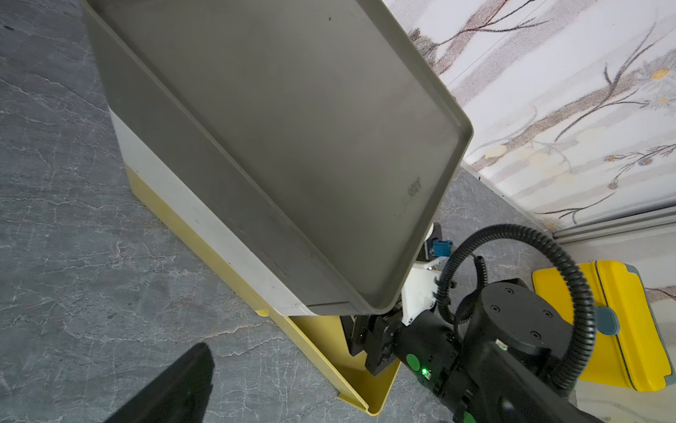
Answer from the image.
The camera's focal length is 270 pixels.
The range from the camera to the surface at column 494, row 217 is six hundred thirty-four millimetres.
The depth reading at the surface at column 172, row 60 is one hundred twenty-eight millimetres.
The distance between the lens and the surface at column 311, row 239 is one hundred forty-three millimetres.
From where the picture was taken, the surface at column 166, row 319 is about two hundred seventy millimetres away.
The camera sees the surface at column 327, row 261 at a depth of one hundred forty-one millimetres.
